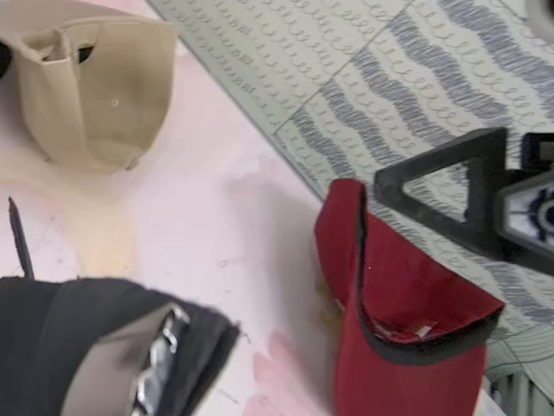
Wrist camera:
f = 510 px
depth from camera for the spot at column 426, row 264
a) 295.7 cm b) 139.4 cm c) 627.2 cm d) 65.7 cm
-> d
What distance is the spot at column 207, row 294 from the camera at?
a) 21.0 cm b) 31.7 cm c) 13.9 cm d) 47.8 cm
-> d
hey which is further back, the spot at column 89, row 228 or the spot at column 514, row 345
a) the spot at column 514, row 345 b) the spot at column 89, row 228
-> a
